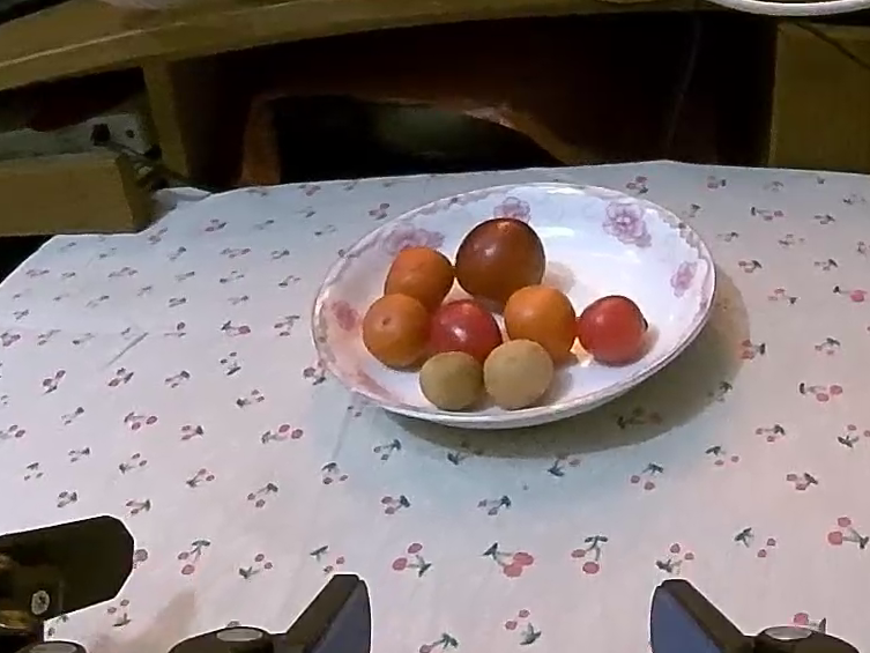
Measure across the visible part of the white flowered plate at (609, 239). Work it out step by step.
True size: about 17.7 cm
Opposite edges: (313, 332), (715, 280)
Size in pixels = sqrt((715 - 313)^2 + (332 - 280)^2) = 405 px
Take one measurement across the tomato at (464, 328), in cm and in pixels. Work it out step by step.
True size: about 3.2 cm
Opposite edges: (430, 321), (501, 337)
Size in pixels = sqrt((501 - 430)^2 + (337 - 321)^2) = 73 px
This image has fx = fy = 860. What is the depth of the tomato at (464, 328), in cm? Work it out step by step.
Depth = focal length * true size / size in pixels = 860 * 3.2 / 73 = 37.7 cm
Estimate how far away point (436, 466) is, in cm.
34.1
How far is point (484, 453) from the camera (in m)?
0.342
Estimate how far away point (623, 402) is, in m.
0.358
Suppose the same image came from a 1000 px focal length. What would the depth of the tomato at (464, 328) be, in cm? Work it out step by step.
Depth = focal length * true size / size in pixels = 1000 * 3.2 / 73 = 43.8 cm
